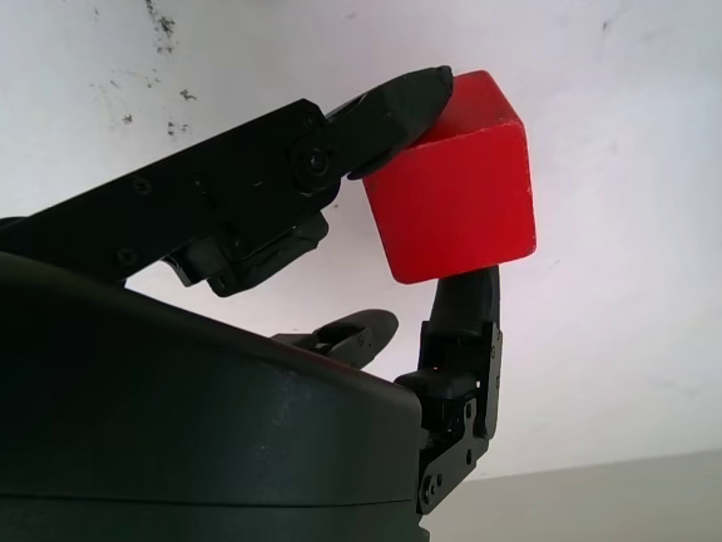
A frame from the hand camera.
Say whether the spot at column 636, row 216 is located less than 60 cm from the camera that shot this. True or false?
true
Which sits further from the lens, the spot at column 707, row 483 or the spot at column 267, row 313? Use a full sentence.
Measured from the camera, the farther of the spot at column 267, row 313 and the spot at column 707, row 483 is the spot at column 707, row 483.
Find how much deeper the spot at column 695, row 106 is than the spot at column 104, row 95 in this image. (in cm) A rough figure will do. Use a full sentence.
With the spot at column 104, row 95 set to zero depth, the spot at column 695, row 106 sits at 4 cm.
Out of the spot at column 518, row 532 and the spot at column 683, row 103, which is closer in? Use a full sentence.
In this photo, of the spot at column 518, row 532 and the spot at column 683, row 103, the one closer to the camera is the spot at column 683, row 103.
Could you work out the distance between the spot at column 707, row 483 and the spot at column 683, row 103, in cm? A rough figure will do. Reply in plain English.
Straight-line distance, the spot at column 707, row 483 to the spot at column 683, row 103: 82 cm.
